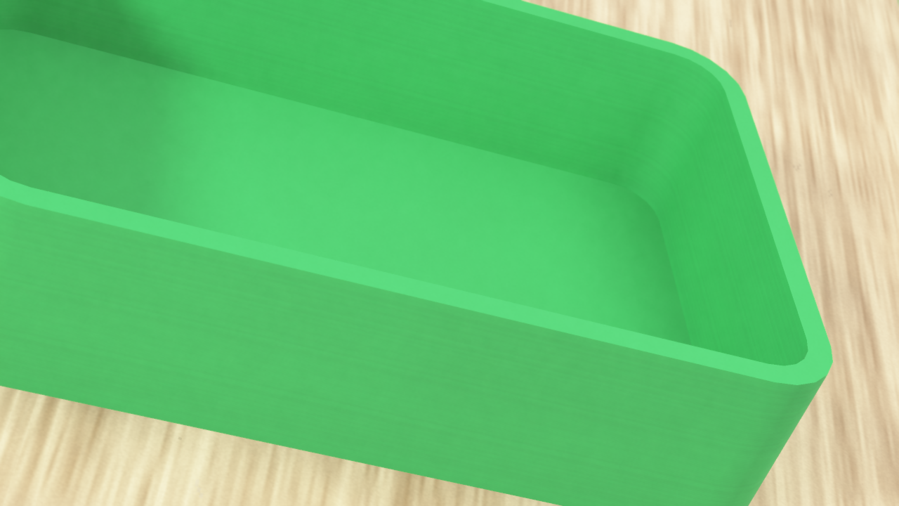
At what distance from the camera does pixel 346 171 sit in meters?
0.513

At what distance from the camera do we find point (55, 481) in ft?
1.316

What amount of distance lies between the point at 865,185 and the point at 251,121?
0.191 meters

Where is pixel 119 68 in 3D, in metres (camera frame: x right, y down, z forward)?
(-0.080, -0.044, 0.513)

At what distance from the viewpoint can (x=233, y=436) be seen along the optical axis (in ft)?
1.406

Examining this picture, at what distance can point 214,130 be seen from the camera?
1.663ft

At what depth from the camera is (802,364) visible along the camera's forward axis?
44.0 centimetres

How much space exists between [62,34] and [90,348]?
0.411 feet

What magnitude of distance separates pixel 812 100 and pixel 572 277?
0.157 m

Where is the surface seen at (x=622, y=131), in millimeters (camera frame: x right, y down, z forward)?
(44, -31, 543)

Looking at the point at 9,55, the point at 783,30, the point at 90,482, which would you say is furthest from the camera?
the point at 783,30

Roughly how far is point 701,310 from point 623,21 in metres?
0.153

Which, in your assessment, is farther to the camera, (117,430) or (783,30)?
(783,30)

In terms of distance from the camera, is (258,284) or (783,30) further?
(783,30)

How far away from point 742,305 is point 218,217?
12.0 centimetres

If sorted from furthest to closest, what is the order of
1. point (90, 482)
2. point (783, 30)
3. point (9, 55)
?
point (783, 30), point (9, 55), point (90, 482)

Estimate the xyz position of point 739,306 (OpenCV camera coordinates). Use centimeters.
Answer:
(6.6, 1.2, 48.5)

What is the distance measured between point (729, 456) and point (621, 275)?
0.285 feet

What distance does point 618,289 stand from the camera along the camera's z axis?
51.5 cm

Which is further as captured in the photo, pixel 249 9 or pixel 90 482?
pixel 249 9

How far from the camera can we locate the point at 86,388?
0.418 meters

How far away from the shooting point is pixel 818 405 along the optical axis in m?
0.511

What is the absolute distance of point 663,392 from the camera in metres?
0.431
